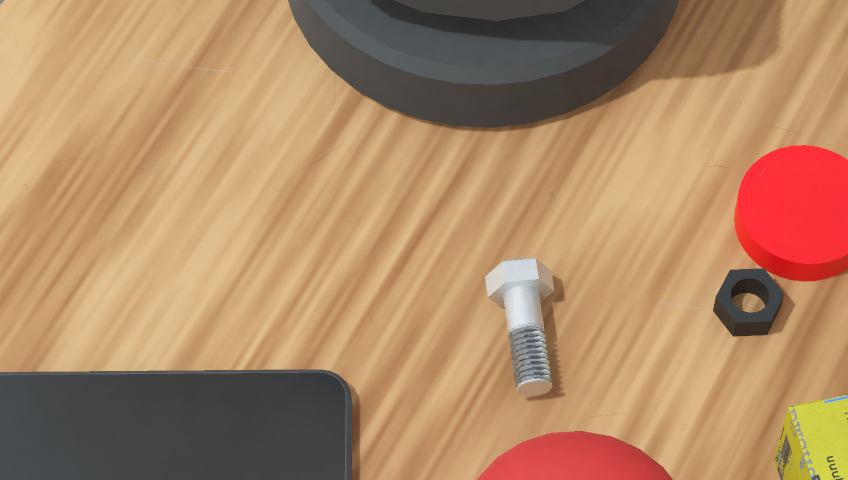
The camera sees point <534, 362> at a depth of 0.818 m.
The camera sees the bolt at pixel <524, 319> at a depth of 0.826 m.
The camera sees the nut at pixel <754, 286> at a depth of 0.842 m.
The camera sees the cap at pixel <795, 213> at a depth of 0.847 m.
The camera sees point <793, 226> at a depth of 0.845 m.
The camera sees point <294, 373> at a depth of 0.825 m.
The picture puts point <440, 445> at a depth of 0.822 m.
